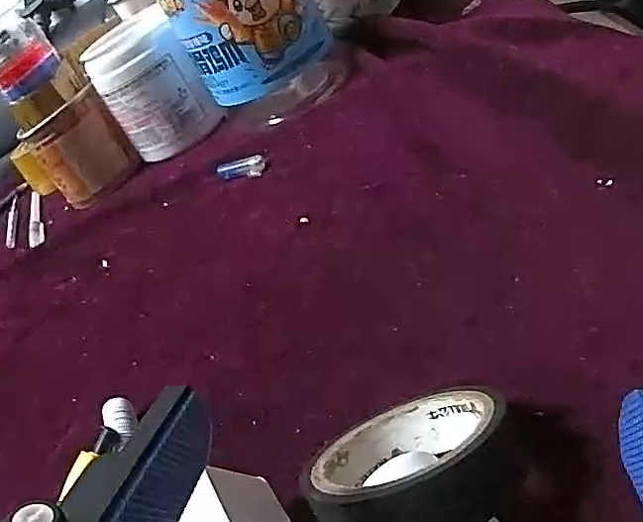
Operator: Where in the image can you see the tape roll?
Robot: (415, 489)
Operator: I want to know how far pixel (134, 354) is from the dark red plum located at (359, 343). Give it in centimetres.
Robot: not visible
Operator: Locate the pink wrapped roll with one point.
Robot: no pink wrapped roll in this image
